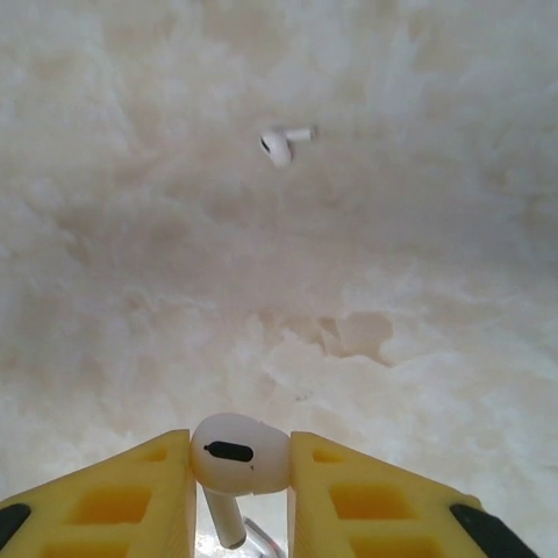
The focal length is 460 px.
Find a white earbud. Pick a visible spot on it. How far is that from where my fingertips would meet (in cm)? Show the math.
Where the fingertips would meet: at (242, 456), depth ~ 9.3 cm
White earbud: at (277, 140), depth ~ 27.6 cm
Forward = object depth - fingertip depth = 27.6 - 9.3 = 18.3 cm
Right of the fingertips ~ 2.2 cm
Down from the fingertips ~ -12.2 cm
Distance = sqrt(forward**2 + right**2 + down**2) = sqrt(18.3**2 + 2.2**2 + (-12.2)**2) = 22.1 cm
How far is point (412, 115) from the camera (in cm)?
25.9
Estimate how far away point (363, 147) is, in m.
0.267
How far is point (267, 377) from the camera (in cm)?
26.4
